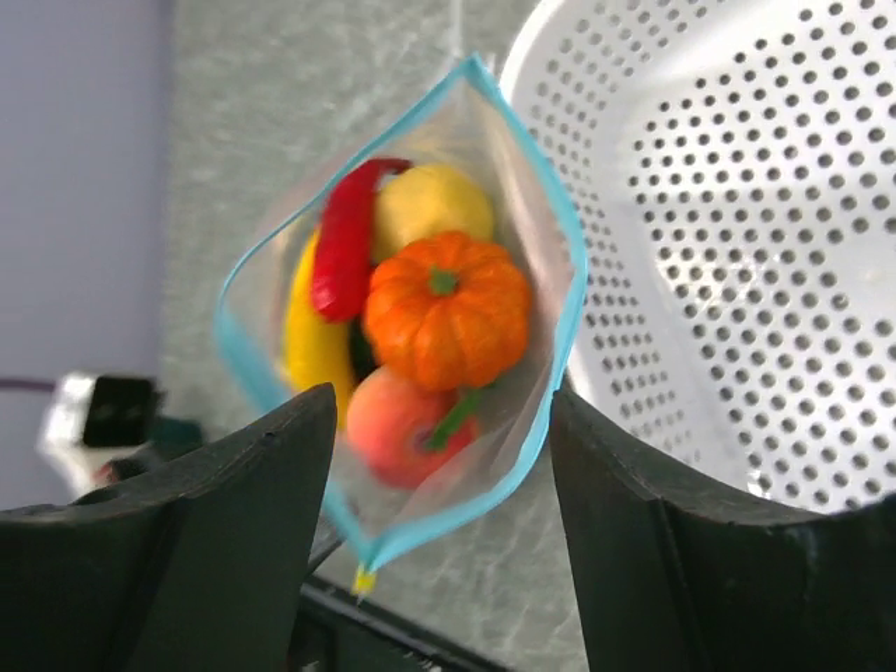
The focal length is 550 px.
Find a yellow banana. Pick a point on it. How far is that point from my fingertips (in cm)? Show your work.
Where the fingertips would meet: at (439, 401), depth ≈ 14.9 cm
Yellow banana: at (315, 343), depth ≈ 31.0 cm
Forward = object depth - fingertip depth = 31.0 - 14.9 = 16.1 cm
Right of the fingertips ≈ -7.5 cm
Down from the fingertips ≈ -1.3 cm
Total distance = sqrt(forward^2 + right^2 + down^2) = sqrt(16.1^2 + (-7.5)^2 + (-1.3)^2) = 17.8 cm
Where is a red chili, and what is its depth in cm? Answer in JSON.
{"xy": [340, 279], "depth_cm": 28.0}
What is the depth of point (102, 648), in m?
0.061
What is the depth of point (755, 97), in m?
0.284
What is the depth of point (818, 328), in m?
0.265
